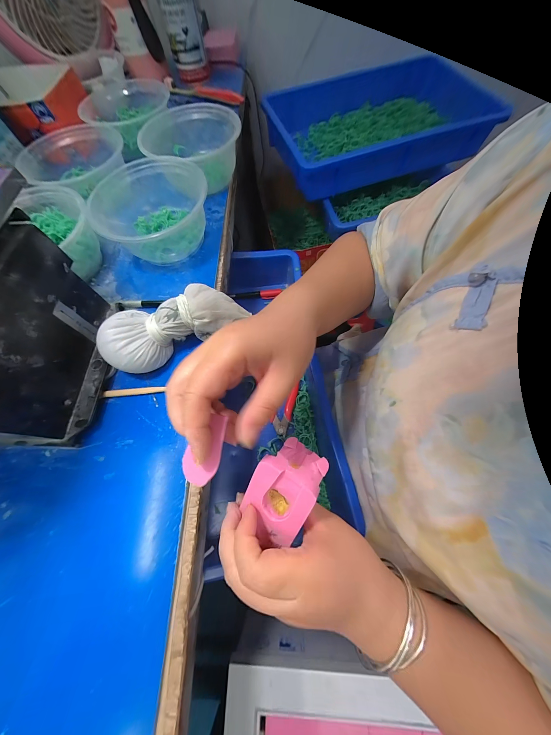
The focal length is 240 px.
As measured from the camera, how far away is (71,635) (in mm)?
177

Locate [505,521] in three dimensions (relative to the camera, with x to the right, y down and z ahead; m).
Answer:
(0.145, 0.097, 0.149)

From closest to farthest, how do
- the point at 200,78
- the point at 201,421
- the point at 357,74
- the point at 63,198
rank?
the point at 201,421
the point at 63,198
the point at 200,78
the point at 357,74

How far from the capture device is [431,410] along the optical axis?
190 mm

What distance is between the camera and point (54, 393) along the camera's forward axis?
0.208 metres

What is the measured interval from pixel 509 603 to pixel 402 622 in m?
0.065

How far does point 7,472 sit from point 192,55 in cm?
74.0

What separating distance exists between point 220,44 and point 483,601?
0.904 metres

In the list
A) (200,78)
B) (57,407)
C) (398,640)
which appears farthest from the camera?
(200,78)

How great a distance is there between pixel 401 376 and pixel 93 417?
28.9 cm

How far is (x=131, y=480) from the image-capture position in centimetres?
21.5

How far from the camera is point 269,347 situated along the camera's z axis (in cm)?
15.1

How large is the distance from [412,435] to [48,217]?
449 mm

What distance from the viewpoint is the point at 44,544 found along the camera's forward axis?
19.8cm

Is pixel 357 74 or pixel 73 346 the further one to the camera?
pixel 357 74

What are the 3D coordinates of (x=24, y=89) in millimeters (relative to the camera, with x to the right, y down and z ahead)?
(-440, -486, 416)

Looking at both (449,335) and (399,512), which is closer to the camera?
(449,335)

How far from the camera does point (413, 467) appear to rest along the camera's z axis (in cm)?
20.1

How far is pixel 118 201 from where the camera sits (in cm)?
32.1

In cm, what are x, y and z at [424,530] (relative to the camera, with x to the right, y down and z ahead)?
(12.0, 13.1, 19.0)

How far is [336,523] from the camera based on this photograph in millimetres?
182

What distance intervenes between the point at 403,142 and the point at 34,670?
793mm

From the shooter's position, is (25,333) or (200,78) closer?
(25,333)
